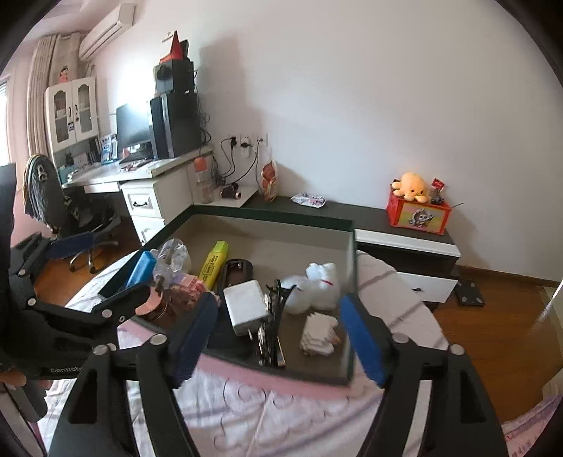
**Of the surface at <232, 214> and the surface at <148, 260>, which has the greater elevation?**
The surface at <148, 260>.

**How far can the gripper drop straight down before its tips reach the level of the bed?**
About 10.0 cm.

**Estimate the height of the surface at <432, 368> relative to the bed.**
About 13.2 cm.

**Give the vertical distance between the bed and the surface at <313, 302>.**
About 2.8 cm.

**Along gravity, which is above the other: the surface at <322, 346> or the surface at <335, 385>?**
The surface at <335, 385>.

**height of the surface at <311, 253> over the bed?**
About 0.0 cm.

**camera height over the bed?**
About 20.5 cm.

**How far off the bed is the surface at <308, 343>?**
About 2.2 cm.

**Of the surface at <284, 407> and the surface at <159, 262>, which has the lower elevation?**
The surface at <284, 407>.

